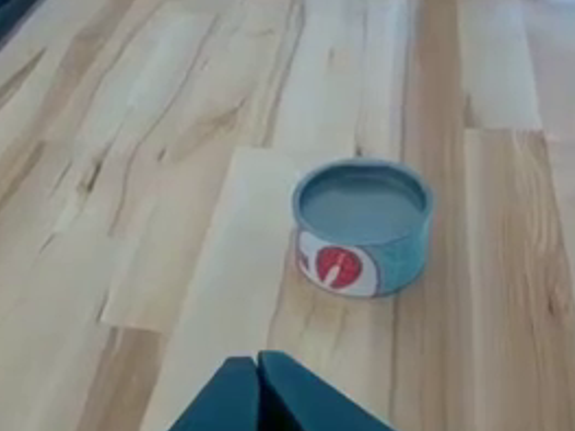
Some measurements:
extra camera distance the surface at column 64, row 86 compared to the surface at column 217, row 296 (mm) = 161
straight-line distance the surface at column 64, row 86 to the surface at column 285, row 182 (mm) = 201
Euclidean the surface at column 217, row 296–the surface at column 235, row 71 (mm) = 216
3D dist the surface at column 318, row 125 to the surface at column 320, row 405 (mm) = 374
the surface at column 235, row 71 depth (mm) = 507
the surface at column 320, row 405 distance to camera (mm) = 85
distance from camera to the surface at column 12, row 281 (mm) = 354
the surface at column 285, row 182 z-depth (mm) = 408
